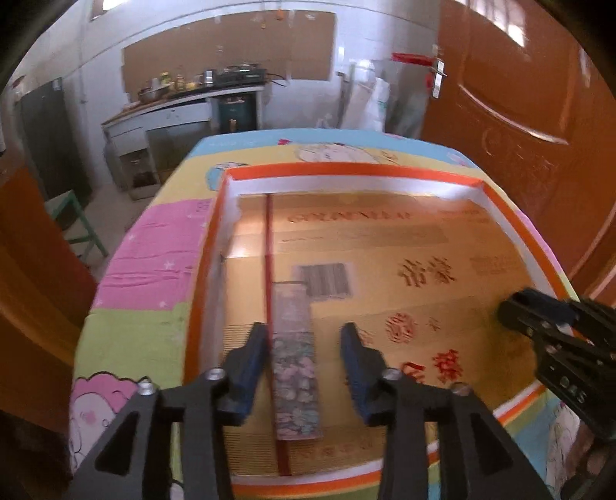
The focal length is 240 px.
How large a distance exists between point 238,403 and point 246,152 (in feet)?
1.03

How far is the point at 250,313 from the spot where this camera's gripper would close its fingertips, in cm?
3.4

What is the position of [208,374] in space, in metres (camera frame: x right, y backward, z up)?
(-0.036, -0.076, -0.039)

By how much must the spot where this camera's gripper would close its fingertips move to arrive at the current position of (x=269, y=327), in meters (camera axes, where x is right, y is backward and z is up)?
(-0.020, 0.003, 0.002)

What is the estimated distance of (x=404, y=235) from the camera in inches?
7.04

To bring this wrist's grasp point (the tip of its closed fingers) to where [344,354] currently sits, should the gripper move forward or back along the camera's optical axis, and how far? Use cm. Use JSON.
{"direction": "back", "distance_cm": 2.4}

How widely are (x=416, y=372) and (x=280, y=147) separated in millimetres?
316

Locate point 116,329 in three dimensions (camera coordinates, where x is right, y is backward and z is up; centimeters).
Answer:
(-12.8, -11.8, -4.1)

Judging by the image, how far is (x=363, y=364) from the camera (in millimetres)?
86

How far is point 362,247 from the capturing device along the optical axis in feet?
0.55

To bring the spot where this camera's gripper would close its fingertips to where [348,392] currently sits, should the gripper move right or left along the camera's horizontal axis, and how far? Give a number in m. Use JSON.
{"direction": "right", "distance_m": 0.022}

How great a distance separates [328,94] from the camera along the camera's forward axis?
1.50m

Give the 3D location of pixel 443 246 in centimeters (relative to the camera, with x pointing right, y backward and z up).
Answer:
(11.5, -17.3, 1.9)

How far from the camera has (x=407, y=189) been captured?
0.22 m

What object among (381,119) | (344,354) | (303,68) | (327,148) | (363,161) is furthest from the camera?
(303,68)

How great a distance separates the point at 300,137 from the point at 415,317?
32.4cm

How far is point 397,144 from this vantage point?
13.96 inches

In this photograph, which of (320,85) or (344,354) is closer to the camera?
(344,354)

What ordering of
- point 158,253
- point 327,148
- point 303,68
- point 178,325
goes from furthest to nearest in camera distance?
point 303,68 → point 327,148 → point 158,253 → point 178,325

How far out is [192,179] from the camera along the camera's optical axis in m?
0.25

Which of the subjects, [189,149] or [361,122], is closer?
[361,122]

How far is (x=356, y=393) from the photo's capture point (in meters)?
0.08

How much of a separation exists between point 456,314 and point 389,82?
1944mm

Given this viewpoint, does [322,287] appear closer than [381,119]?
Yes

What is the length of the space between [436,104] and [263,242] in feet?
3.18

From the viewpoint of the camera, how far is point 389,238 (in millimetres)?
176

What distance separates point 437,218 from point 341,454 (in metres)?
0.21
